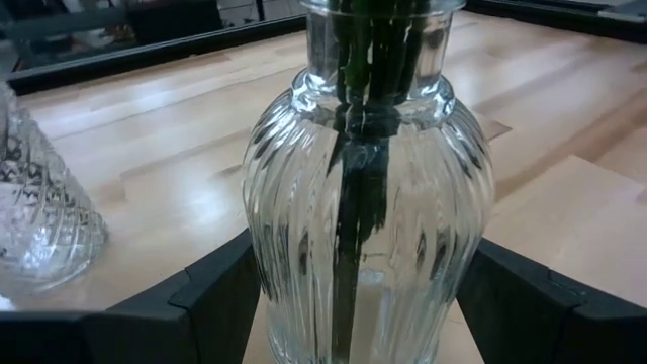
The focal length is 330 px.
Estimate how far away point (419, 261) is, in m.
0.075
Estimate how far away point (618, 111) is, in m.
0.234
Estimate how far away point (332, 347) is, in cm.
8.9
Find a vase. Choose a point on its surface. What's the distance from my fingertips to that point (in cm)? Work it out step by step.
Where the fingertips would meet: at (356, 242), depth: about 11.0 cm
Vase: at (369, 188), depth: about 6.8 cm
Forward = object depth - fingertip depth = 6.8 - 11.0 = -4.2 cm
Right of the fingertips: about -0.1 cm
Down from the fingertips: about -1.8 cm
Distance = sqrt(forward^2 + right^2 + down^2) = sqrt((-4.2)^2 + (-0.1)^2 + (-1.8)^2) = 4.6 cm
